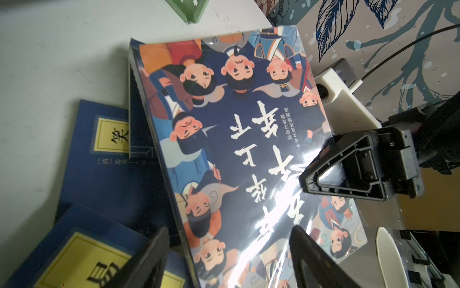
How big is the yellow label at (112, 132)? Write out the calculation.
Actual size ≈ 3.0 cm
Endpoints: (111, 151), (113, 119)
Size in the image = √((113 - 111)² + (151 - 119)²) = 32 px
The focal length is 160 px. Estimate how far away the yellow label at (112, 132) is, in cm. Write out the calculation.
Distance = focal length × actual size / size in the image = 160 × 3.0 / 32 = 15.0 cm
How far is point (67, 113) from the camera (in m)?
0.153
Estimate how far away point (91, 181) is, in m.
0.139
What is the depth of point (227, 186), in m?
0.139
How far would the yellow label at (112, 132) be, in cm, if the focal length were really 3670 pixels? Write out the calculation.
Distance = focal length × actual size / size in the image = 3670 × 3.0 / 32 = 344.1 cm
